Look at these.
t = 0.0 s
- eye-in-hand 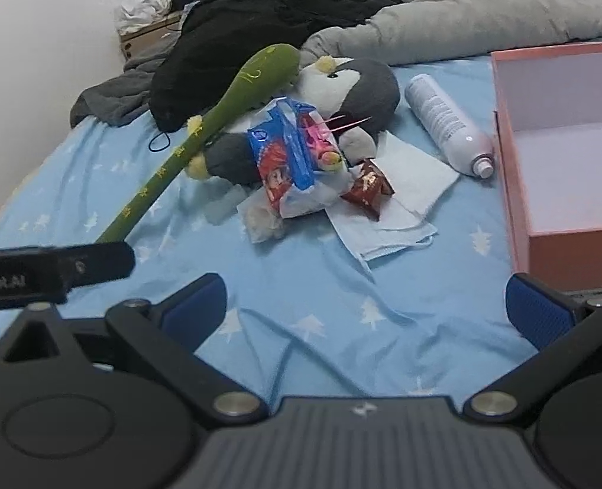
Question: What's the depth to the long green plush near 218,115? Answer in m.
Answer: 0.567 metres

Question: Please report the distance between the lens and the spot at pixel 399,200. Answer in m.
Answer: 0.482 metres

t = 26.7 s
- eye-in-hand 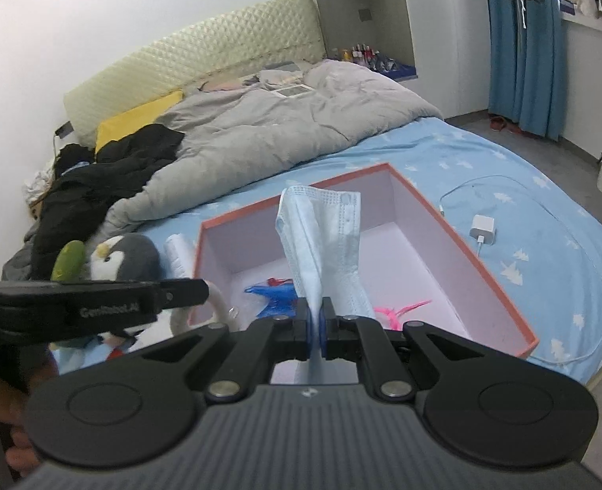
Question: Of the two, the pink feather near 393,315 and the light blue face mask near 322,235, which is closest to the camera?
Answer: The light blue face mask

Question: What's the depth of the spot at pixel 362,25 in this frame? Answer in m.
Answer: 1.564 metres

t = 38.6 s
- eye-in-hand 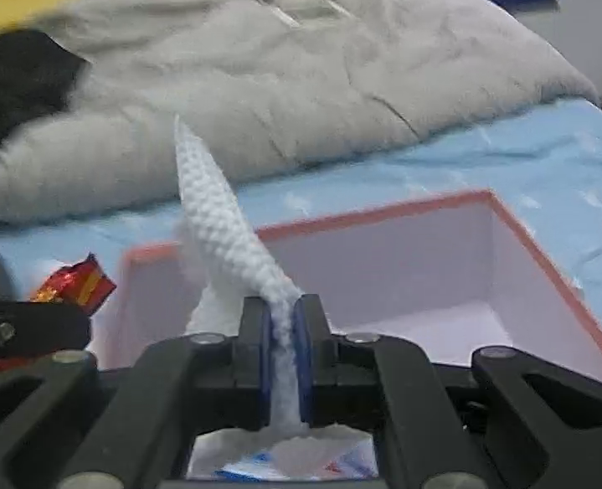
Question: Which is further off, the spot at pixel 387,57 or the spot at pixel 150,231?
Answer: The spot at pixel 387,57

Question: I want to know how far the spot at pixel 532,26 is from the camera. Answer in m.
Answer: 1.714 metres

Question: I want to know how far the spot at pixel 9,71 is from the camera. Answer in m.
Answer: 0.917 metres

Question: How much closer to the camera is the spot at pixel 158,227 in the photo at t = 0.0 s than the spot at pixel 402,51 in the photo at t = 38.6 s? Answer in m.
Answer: 0.378 metres

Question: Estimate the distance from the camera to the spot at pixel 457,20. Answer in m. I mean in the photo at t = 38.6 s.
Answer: 1.049 metres

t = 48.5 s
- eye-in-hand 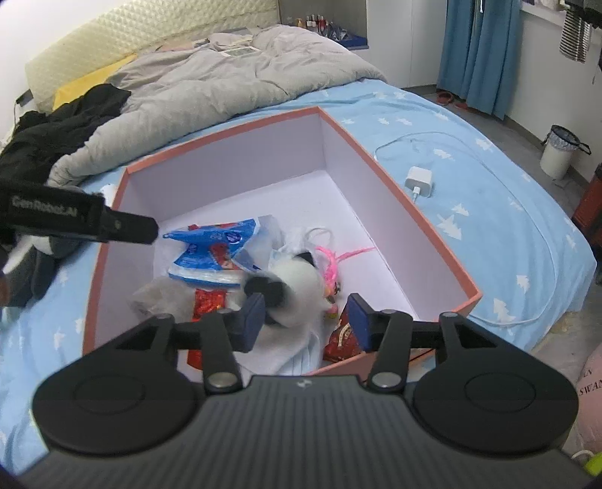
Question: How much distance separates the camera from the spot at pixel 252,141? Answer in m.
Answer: 0.386 metres

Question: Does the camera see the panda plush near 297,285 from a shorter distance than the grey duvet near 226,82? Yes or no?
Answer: Yes

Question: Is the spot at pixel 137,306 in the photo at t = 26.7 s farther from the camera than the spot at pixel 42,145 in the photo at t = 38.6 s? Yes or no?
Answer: No

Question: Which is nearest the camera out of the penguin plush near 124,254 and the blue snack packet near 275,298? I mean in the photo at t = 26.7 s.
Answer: The blue snack packet

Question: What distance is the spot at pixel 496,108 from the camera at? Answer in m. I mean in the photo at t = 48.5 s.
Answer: 1.539 metres

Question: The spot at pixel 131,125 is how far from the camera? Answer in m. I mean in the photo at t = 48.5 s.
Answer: 0.520 metres

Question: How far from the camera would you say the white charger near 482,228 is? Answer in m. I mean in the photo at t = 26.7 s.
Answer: 0.398 metres

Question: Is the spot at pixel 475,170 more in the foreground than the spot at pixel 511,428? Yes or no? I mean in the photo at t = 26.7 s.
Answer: No

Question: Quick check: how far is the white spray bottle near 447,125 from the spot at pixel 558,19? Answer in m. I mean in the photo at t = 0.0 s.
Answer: 0.389 metres

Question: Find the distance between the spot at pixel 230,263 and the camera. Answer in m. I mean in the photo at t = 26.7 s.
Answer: 0.480 metres

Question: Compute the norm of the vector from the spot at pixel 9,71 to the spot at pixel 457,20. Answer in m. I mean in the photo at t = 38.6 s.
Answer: 0.790 metres

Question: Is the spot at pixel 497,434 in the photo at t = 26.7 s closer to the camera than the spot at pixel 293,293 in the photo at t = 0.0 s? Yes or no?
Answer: Yes

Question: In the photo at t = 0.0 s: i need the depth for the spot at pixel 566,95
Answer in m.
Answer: 0.462 metres

